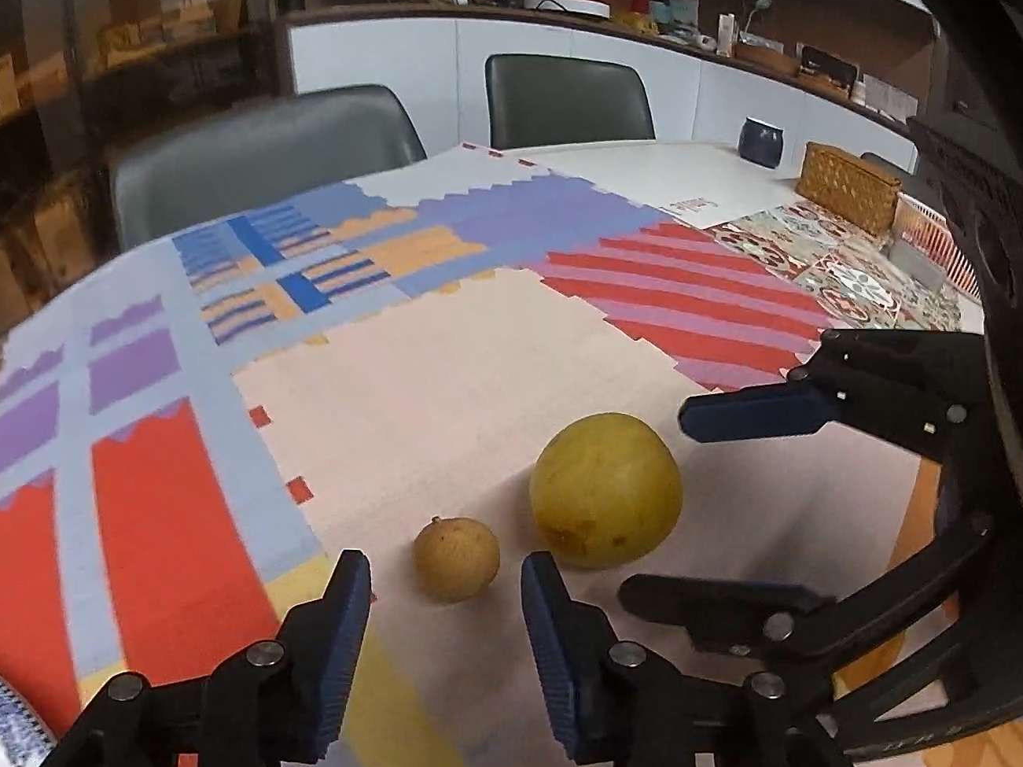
To get the dark cup centred in the shot as soon as possible, should the camera turn left or right?
[a] left
[b] right
[b] right
A horizontal scan of the image sees the dark cup before the small fruit near [457, 554]. At which edge, right or left, does the scan finish?
[a] right
[b] left
[b] left
Moving your eyes downward from the top of the picture, which do you hit first: the small fruit near [457, 554] or the dark cup?
[a] the small fruit
[b] the dark cup
[b] the dark cup
